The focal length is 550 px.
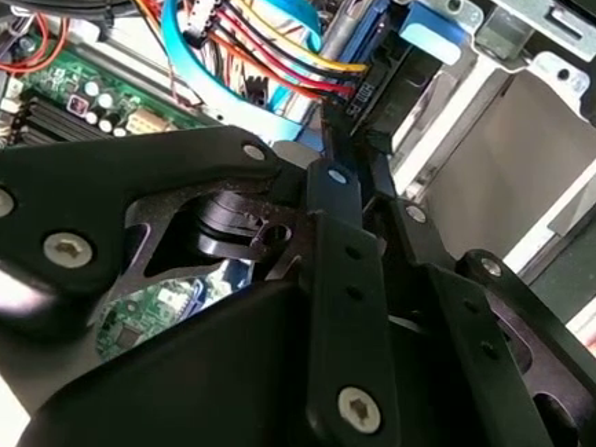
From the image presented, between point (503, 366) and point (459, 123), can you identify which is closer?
point (503, 366)

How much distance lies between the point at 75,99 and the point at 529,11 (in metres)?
0.260

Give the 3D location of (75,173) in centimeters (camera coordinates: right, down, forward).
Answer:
(-3.3, -0.7, 8.2)

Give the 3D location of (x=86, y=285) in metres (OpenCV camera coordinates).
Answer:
(-0.026, 0.007, 0.068)

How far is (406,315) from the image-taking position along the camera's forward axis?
0.337 feet

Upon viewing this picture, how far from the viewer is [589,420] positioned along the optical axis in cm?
9.3

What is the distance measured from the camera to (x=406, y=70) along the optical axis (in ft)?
0.501

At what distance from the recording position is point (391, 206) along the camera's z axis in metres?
0.124

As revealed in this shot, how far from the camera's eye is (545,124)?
0.209 metres

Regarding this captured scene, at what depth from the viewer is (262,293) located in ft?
0.284

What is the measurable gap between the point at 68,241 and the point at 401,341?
0.053 metres

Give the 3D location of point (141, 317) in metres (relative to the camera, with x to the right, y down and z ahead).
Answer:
(-0.113, 0.067, 0.403)

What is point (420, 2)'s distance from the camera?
5.43 inches

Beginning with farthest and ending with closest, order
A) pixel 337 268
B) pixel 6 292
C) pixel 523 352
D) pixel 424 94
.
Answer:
1. pixel 424 94
2. pixel 523 352
3. pixel 337 268
4. pixel 6 292

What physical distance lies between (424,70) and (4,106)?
25.0 cm

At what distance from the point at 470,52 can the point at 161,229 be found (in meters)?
0.101

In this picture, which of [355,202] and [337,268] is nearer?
[337,268]

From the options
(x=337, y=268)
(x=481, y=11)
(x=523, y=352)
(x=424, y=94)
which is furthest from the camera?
(x=424, y=94)

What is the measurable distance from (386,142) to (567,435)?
87mm

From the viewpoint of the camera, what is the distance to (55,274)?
0.067m

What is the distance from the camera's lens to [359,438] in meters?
0.062

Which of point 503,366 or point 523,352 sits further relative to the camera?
point 523,352

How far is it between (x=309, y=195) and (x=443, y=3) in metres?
0.069
